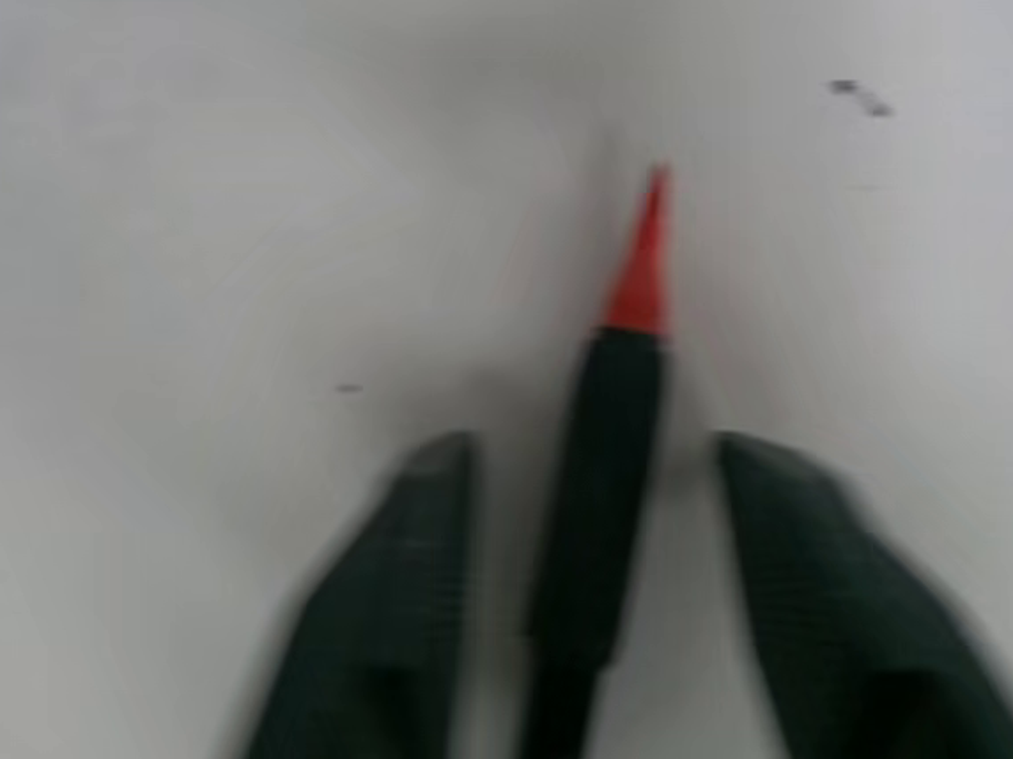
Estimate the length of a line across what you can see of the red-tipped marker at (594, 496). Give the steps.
Real size ≈ 1.2 cm
Edge pixels: (557, 489), (642, 506)
Size in the image = √((642 - 557)² + (506 - 489)²) = 87 px
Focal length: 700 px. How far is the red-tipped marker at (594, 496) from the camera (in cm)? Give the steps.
Depth = focal length · real size / size in the image = 700 · 1.2 / 87 = 9.7 cm
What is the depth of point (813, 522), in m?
0.076
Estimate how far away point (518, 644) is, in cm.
10.3
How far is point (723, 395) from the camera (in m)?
0.102
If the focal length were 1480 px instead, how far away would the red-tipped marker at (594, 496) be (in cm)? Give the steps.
Depth = focal length · real size / size in the image = 1480 · 1.2 / 87 = 20.4 cm
